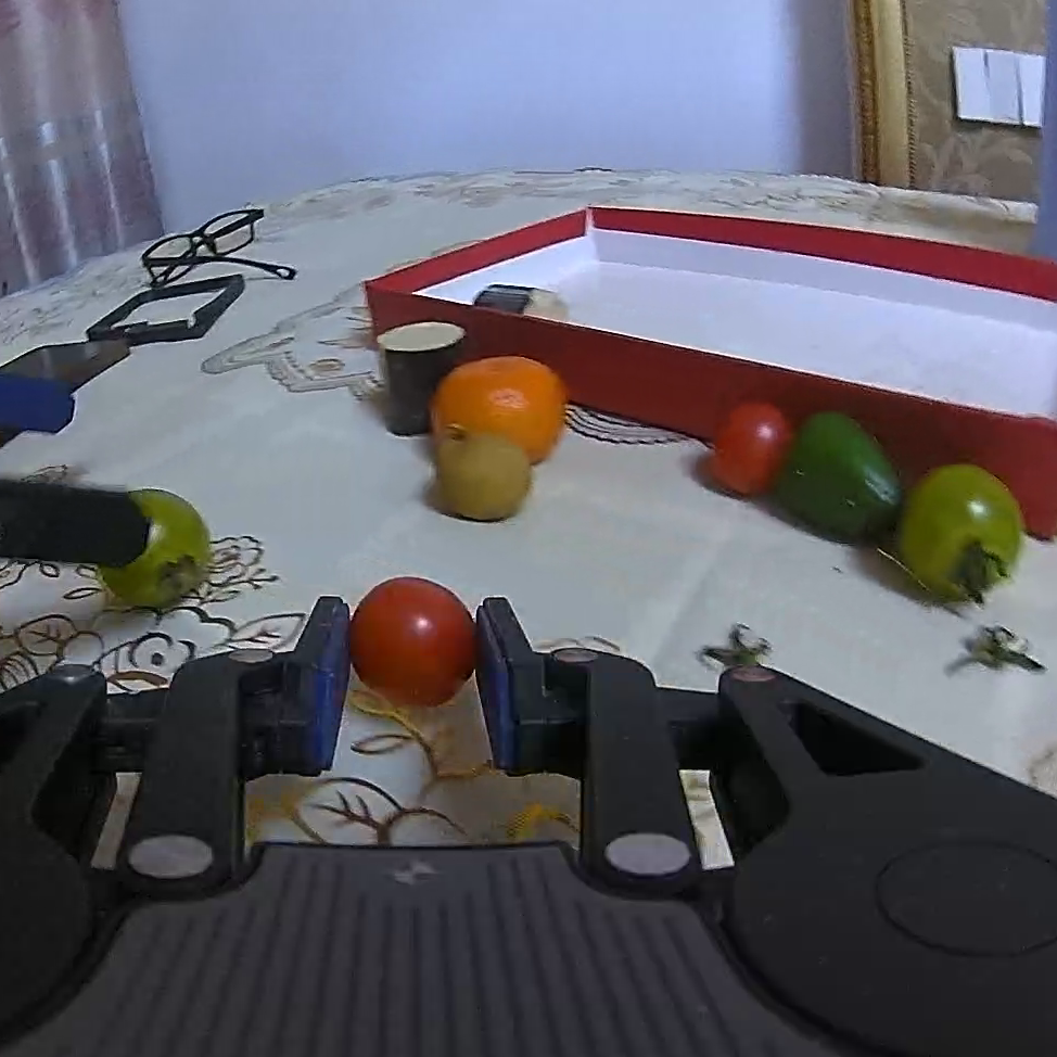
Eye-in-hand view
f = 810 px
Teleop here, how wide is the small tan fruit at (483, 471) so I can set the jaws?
Approximately 29 mm.
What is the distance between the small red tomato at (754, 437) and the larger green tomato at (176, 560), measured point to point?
Approximately 169 mm.
